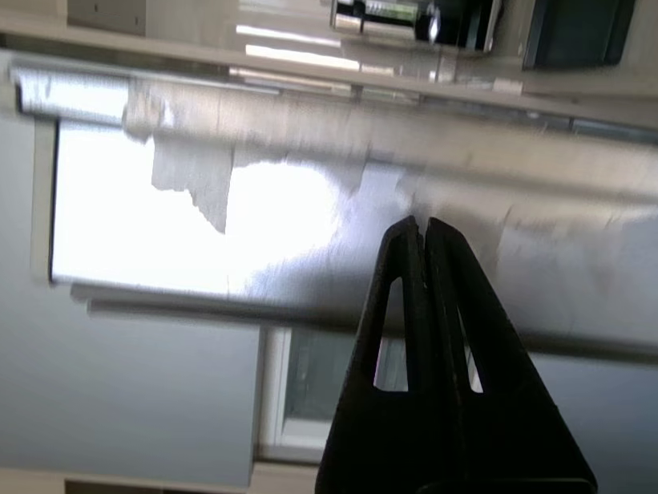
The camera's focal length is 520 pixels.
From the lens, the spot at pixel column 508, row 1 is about 0.819 metres away.
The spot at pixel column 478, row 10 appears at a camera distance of 0.825 metres.
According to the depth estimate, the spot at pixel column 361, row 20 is 0.870 metres from the camera.
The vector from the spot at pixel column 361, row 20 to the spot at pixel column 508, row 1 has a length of 0.244 metres.
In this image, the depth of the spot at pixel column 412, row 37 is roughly 0.859 metres.
